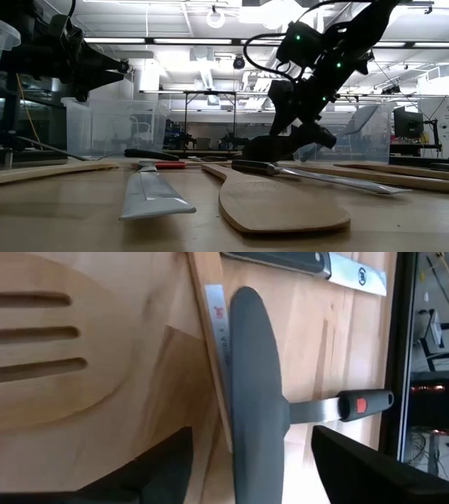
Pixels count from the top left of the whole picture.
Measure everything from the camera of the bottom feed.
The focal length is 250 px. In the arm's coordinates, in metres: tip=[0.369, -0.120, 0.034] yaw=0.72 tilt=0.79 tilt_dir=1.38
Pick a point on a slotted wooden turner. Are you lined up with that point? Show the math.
Slotted wooden turner: pixel (50, 353)
Spot straight below the gripper: (202, 429)
Error right in the image: about -0.074 m
Error up in the image: about 0.031 m
Image right, in the arm's axes = (cos(yaw), sin(yaw)) = (cos(0.72), sin(0.72)) = (0.752, 0.659)
Image up, in the arm's axes = (-sin(yaw), cos(yaw)) = (-0.659, 0.752)
Move = error right * image right + error up * image up = -0.074 * (0.752, 0.659) + 0.031 * (-0.659, 0.752) = (-0.076, -0.025) m
New position = tip + move = (0.369, -0.120) + (-0.076, -0.025) = (0.293, -0.145) m
Distance to move = sqrt((-0.076)^2 + (-0.025)^2) = 0.080 m
Lined up (within 0.02 m)? 0.080 >= 0.02, so no
